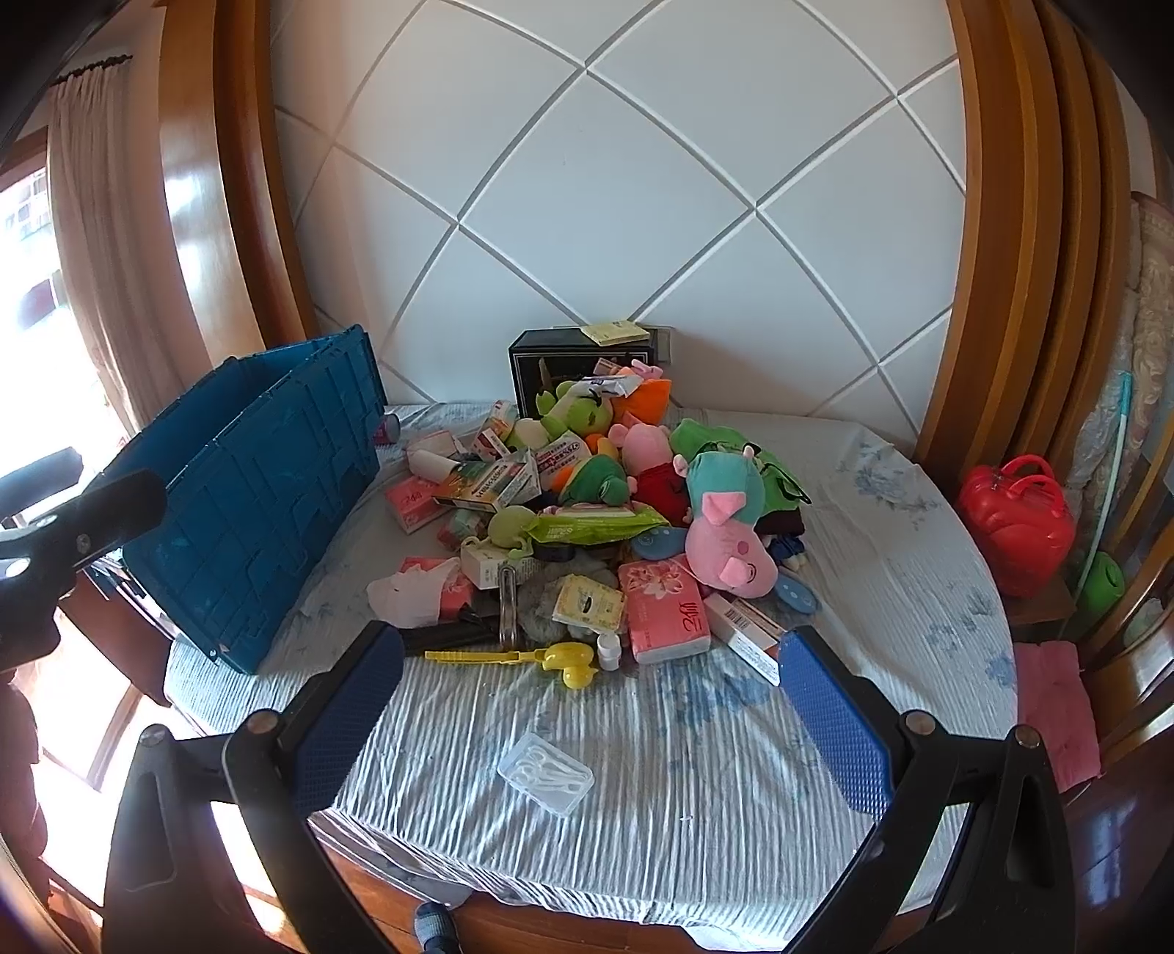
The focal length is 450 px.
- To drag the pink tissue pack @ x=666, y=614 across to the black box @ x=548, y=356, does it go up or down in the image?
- up
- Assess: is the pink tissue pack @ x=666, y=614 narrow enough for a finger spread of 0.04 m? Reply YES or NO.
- NO
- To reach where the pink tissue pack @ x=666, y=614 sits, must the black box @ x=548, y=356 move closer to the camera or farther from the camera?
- closer
